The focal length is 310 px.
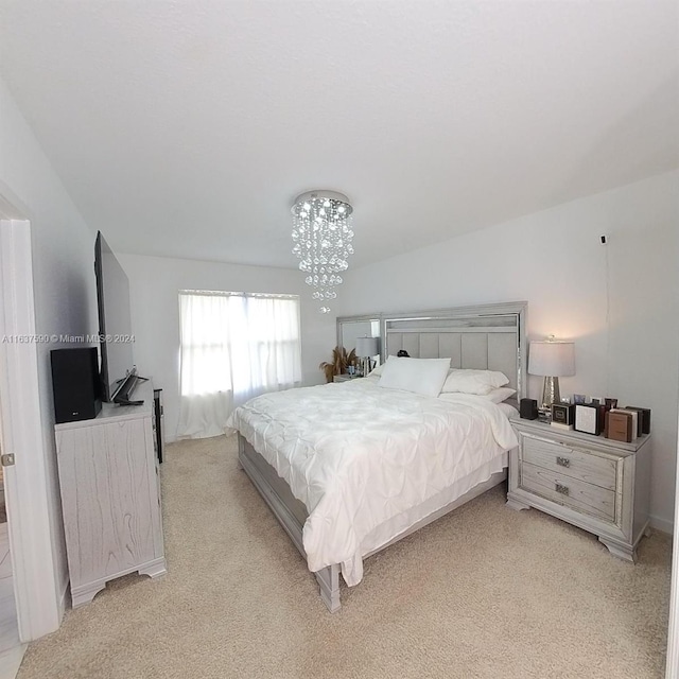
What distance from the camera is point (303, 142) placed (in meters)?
1.71

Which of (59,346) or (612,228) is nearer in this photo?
(59,346)

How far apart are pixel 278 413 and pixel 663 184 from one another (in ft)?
10.9

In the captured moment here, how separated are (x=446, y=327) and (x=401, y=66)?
2.77m

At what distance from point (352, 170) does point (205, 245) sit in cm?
232

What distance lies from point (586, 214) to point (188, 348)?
4.64 meters

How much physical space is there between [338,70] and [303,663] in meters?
2.52

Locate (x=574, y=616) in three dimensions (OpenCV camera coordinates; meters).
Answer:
(1.19, 1.40, 1.55)

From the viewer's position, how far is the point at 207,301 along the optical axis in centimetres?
441

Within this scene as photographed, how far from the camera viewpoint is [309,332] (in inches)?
209

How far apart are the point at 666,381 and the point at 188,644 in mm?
3320

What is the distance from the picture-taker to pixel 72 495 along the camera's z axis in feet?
5.44

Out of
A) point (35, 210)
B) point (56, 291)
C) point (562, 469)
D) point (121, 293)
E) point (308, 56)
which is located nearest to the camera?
point (308, 56)

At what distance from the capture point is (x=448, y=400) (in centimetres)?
281

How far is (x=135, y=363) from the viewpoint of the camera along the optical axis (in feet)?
13.0

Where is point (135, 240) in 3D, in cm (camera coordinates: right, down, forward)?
(-225, -109, 339)

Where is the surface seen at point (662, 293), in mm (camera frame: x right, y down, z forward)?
(2299, -328, 2188)

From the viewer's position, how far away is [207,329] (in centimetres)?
441

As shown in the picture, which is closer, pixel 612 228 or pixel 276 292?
pixel 612 228

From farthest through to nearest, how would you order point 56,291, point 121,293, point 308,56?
1. point 121,293
2. point 56,291
3. point 308,56

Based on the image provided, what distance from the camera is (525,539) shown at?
7.00 ft

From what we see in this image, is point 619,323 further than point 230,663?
Yes

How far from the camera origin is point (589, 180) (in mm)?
2242
